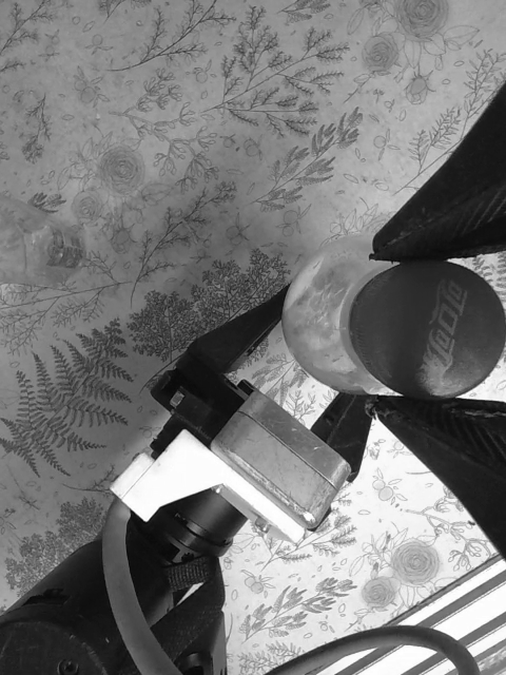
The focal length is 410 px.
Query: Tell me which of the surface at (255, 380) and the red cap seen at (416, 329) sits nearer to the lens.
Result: red cap seen at (416, 329)
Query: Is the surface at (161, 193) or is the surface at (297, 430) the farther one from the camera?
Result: surface at (161, 193)
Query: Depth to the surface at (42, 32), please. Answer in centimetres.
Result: 32.7
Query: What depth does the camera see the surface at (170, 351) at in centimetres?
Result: 34.2
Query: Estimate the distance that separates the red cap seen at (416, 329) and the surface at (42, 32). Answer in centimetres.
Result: 40.0
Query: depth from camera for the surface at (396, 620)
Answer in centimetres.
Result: 34.7
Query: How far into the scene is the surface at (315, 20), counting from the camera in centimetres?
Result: 31.2
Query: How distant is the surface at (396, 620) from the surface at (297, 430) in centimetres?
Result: 30.5
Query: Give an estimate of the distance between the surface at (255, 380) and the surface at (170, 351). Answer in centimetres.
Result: 7.5
